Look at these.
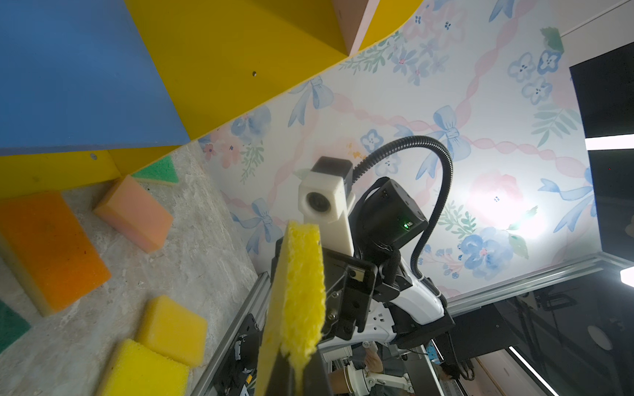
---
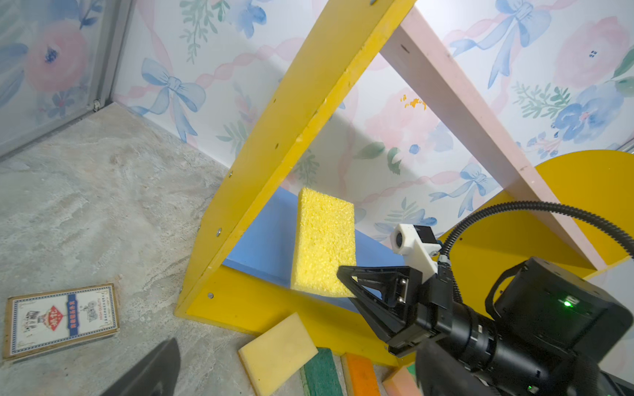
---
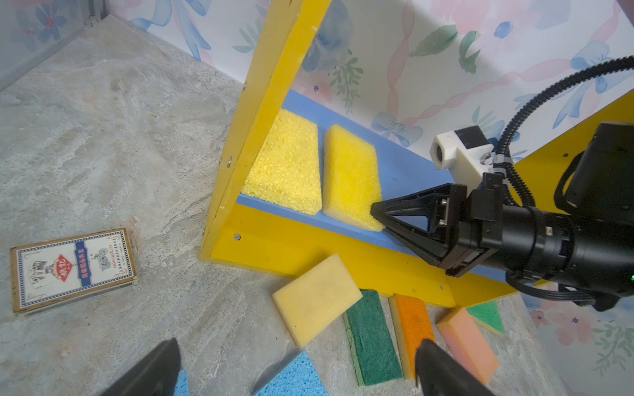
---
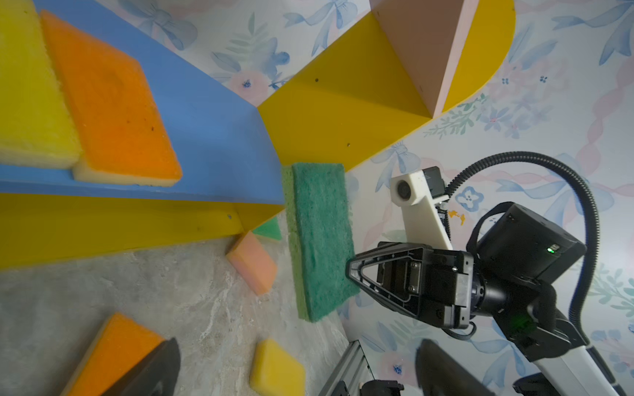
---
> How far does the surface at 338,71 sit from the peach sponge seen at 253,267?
36.1 cm
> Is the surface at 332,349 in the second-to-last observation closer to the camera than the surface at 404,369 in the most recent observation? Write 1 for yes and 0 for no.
1
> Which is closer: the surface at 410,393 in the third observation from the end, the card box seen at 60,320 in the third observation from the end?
the card box seen at 60,320 in the third observation from the end
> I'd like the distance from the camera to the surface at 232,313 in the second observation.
37.5 cm
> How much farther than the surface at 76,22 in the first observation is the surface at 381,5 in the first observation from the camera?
9.5 cm
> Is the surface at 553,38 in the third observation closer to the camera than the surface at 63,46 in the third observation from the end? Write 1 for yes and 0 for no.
0
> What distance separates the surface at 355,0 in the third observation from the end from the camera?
23.0 cm
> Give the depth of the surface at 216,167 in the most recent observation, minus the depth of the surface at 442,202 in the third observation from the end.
-56.0 cm
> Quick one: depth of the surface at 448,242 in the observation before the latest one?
23.2 cm
